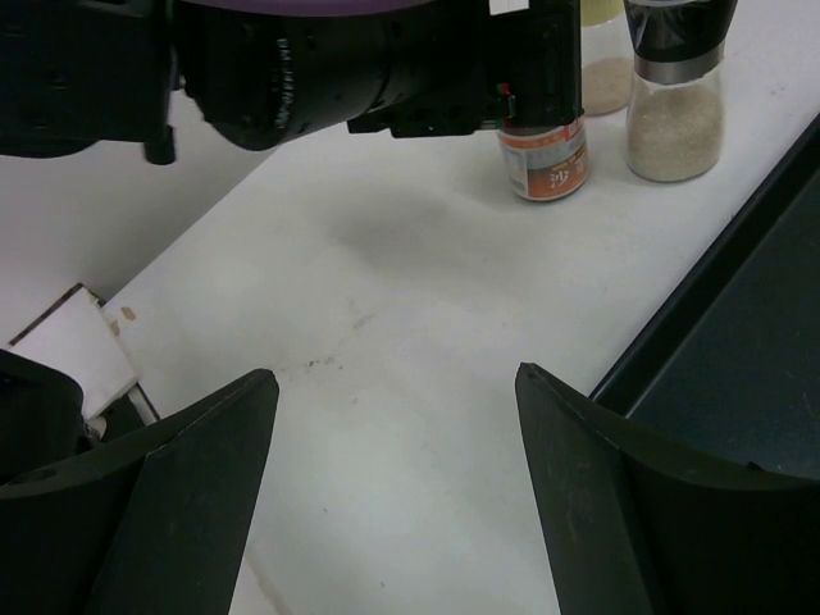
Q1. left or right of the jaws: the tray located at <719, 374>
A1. right

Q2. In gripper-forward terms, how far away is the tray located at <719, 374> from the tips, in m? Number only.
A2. 0.067

